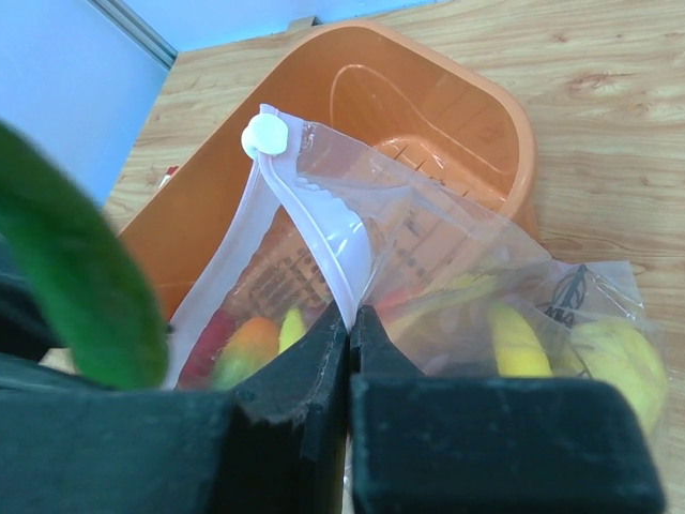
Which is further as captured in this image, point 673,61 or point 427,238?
point 673,61

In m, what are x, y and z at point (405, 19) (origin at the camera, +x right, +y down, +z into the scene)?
(0.085, -0.319, 0.608)

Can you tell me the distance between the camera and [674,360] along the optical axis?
318mm

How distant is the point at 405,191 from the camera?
18.0 cm

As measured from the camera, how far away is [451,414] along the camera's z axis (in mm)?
32

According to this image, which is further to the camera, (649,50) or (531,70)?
(531,70)

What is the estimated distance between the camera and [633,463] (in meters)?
0.029

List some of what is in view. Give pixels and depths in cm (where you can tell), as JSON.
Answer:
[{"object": "orange basket", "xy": [478, 107], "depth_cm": 30.8}, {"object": "white zipper", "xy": [323, 225], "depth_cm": 13.7}, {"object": "zip-top bag", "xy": [457, 268]}]

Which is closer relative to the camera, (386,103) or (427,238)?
(427,238)

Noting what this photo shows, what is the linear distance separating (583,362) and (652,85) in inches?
11.02

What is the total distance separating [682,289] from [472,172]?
0.195 metres

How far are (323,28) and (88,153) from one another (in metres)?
0.598

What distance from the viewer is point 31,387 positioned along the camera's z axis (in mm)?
147

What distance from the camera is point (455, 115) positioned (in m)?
0.356

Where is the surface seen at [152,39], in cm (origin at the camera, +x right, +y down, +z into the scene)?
(-35.9, -41.4, 88.6)

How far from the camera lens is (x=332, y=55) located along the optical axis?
427mm

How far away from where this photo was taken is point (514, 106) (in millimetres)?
268

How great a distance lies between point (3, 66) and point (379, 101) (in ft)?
2.018
